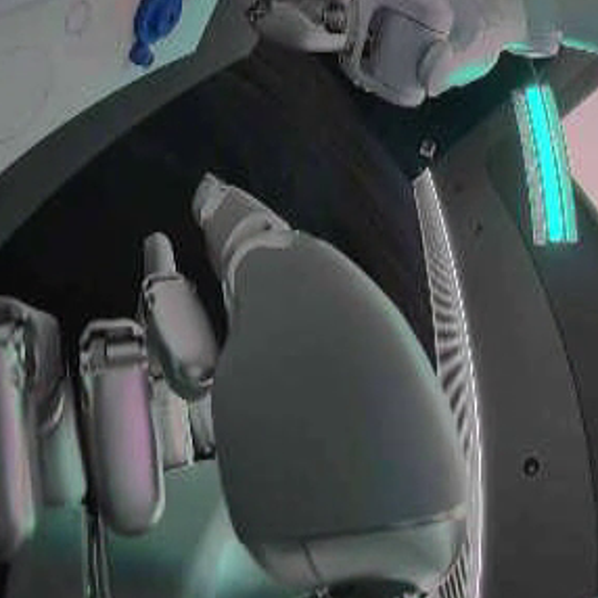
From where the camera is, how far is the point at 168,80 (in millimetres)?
345

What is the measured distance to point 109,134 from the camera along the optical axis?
282 mm

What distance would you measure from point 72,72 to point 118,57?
62 millimetres

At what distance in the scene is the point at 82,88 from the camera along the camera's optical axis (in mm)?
170

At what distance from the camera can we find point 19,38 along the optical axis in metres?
0.08

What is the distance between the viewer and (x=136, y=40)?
7.75 inches

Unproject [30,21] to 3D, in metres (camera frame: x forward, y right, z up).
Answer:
(0.080, -0.145, 0.131)

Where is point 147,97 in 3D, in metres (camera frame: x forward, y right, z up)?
(0.316, -0.202, 0.230)

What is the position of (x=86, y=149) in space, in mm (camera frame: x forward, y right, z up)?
(248, -241, 143)

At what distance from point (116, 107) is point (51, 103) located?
0.14m

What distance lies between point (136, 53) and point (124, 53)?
0.041 ft

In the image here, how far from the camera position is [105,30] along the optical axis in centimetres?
15.0

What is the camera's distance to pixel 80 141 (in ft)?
0.75

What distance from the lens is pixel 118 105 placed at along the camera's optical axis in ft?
0.85

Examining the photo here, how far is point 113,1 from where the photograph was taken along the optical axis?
0.14 meters
